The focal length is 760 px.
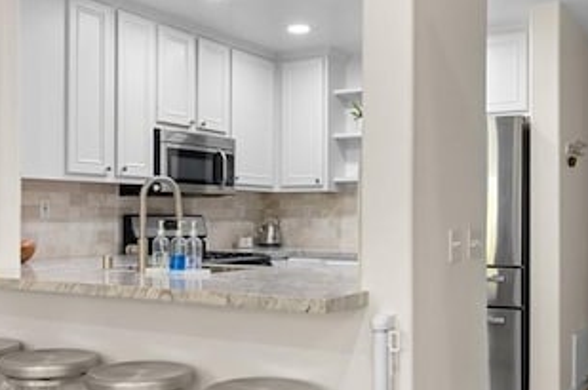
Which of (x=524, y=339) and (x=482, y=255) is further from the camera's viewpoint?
(x=524, y=339)

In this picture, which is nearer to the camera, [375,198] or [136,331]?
[375,198]

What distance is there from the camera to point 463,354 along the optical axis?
2789 mm

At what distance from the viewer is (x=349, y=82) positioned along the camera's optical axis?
19.5 ft

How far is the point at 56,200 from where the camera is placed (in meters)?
4.39

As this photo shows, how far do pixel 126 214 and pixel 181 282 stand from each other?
2.30 m

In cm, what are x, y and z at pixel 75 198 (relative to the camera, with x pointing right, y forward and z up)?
(-131, 452, -2)

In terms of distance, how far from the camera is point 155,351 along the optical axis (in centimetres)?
283

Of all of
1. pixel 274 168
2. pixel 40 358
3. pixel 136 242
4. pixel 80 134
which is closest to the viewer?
pixel 40 358

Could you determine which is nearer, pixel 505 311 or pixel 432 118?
pixel 432 118

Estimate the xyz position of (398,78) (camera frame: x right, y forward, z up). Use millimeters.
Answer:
(325, 2379, 360)

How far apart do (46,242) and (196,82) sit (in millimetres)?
1442

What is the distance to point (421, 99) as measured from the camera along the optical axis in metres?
2.43

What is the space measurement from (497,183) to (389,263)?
2.32m

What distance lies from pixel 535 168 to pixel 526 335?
3.27ft

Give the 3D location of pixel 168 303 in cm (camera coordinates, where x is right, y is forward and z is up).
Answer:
(-47, 280, -40)

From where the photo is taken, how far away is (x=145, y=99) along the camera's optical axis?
4528mm

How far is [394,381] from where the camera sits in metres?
2.34

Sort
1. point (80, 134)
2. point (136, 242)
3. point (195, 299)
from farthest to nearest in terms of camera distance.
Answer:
1. point (136, 242)
2. point (80, 134)
3. point (195, 299)

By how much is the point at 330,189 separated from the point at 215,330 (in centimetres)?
312

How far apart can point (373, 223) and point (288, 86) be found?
360 cm

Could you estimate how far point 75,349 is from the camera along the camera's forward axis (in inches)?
118

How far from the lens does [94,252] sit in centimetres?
464
